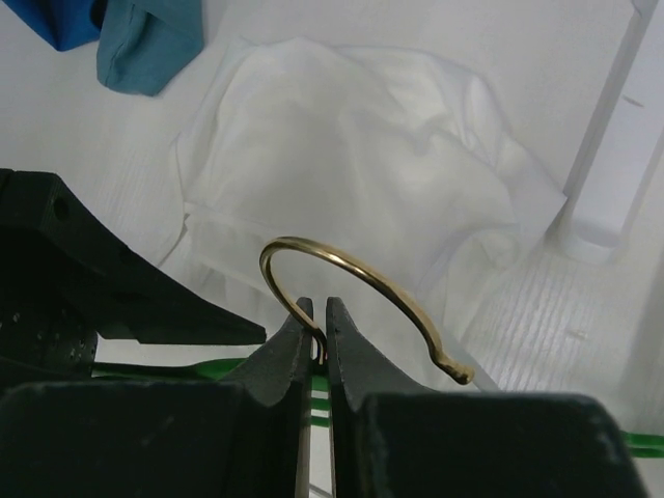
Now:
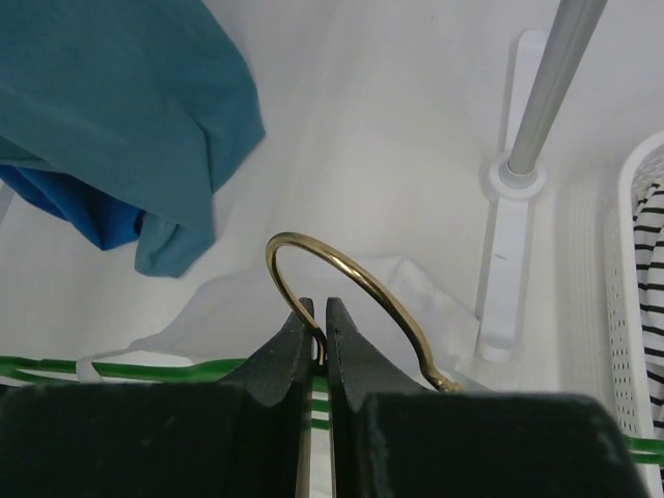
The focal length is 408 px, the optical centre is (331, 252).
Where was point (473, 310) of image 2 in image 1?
[563, 181]
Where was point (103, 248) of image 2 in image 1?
[58, 48]
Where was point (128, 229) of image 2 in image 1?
[85, 20]
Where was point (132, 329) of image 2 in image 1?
[98, 161]
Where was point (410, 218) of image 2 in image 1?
[494, 30]
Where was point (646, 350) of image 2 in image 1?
out of view
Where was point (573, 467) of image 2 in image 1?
on the gripper
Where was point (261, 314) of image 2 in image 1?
[259, 157]
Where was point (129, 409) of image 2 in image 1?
on the gripper
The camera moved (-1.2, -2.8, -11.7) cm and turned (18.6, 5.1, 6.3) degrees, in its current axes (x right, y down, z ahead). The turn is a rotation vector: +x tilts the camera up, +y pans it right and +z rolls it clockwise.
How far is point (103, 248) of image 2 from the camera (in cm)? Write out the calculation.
Same point in image 1: (58, 48)
Lens distortion: small
With the camera's turn undone = (58, 48) rotated by (-18.6, -5.1, -6.3) degrees = (17, 218)
Shift in x = 17 - 103 = -86 px
Pixels from centre = 17 - 331 = -314 px
Depth = (focal length * move right - pixels from centre * move ahead) / shift = (408 * (-1.2) - (-314) * (-11.7)) / (-86) = (-489.6 - 3673.8) / (-86) = -4163.4 / (-86) = 48.4 cm
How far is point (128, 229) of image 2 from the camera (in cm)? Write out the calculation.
Same point in image 1: (85, 20)
Lens distortion: small
With the camera's turn undone = (85, 20) rotated by (-18.6, -5.1, -6.3) degrees = (47, 192)
Shift in x = 47 - 128 = -81 px
Pixels from centre = 47 - 331 = -284 px
Depth = (focal length * move right - pixels from centre * move ahead) / shift = (408 * (-1.2) - (-284) * (-11.7)) / (-81) = (-489.6 - 3322.8) / (-81) = -3812.4 / (-81) = 47.1 cm
